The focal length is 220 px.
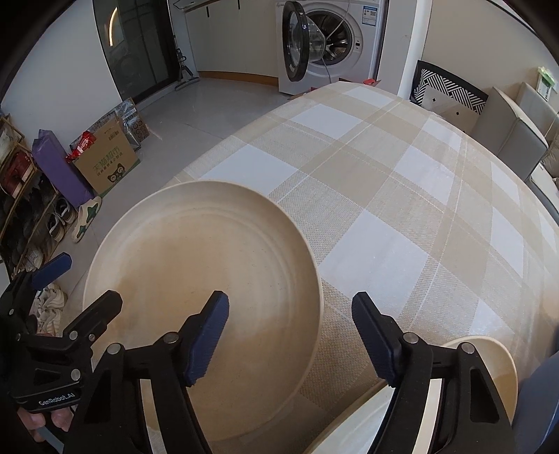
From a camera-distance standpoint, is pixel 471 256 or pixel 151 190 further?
pixel 151 190

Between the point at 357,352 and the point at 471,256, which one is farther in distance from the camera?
the point at 471,256

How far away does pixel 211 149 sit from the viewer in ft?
0.750

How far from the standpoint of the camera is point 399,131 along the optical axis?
9.77 inches

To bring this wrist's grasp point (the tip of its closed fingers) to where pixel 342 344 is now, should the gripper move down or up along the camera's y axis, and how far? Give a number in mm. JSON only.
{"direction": "down", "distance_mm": 33}

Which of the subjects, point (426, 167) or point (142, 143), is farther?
point (142, 143)

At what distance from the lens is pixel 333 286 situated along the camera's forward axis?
14.9 centimetres

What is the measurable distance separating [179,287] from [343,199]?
0.513ft

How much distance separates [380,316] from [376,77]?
46.88 inches

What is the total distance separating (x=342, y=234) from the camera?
0.555 ft

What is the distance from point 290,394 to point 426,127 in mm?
393

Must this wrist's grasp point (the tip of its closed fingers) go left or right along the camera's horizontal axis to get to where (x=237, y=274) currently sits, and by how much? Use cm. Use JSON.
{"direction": "left", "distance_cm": 3.9}

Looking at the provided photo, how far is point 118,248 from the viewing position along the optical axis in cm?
15.1

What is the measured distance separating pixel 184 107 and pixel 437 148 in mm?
1658

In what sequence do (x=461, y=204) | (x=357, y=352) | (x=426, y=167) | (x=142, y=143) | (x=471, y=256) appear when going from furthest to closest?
(x=142, y=143)
(x=426, y=167)
(x=461, y=204)
(x=471, y=256)
(x=357, y=352)

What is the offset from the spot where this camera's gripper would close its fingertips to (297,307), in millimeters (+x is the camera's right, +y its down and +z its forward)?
(4, 5, 1)

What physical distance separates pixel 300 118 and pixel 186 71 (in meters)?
2.171

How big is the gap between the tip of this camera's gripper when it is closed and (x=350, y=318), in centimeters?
4.5

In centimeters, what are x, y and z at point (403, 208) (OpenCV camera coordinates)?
(10.8, -3.1, 18.2)

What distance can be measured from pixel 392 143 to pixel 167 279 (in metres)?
0.291

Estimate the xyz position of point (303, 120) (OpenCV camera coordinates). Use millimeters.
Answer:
(19, -163, 255)

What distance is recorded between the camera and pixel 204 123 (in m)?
1.067

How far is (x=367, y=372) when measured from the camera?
0.387 ft

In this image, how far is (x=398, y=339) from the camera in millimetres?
73

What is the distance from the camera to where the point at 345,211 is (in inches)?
7.08

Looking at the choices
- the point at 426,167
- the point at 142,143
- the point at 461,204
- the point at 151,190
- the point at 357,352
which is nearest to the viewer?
the point at 357,352

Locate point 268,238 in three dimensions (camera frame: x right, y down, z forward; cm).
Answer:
(-1.6, -0.3, 15.8)
